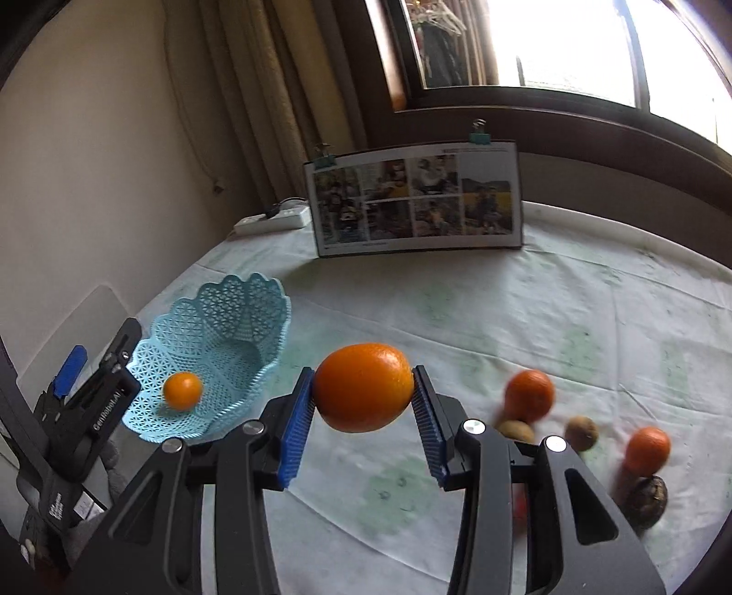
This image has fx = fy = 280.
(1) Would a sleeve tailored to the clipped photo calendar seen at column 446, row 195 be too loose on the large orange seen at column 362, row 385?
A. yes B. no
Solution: A
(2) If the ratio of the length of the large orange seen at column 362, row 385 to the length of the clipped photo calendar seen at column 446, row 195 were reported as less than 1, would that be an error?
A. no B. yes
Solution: A
